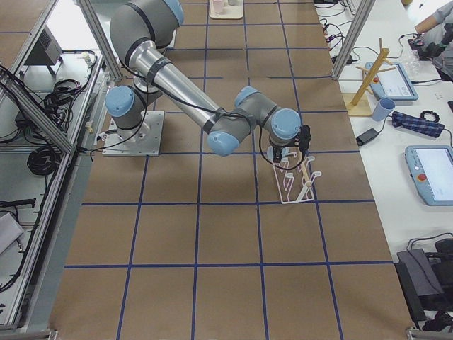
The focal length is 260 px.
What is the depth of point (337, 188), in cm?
108.7
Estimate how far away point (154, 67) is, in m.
0.67
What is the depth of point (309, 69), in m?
1.45
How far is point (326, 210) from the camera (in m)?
1.04
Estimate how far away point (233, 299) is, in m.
0.89
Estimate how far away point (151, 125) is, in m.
1.22
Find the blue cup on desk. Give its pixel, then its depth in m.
(384, 106), 1.295 m
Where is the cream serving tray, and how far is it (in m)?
(227, 13), 1.708 m
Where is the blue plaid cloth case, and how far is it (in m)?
(420, 125), 1.303 m
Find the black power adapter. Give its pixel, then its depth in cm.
(370, 134), 129.5 cm
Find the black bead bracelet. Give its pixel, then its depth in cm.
(423, 112), 138.1 cm
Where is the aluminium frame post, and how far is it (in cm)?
(354, 34), 118.2 cm
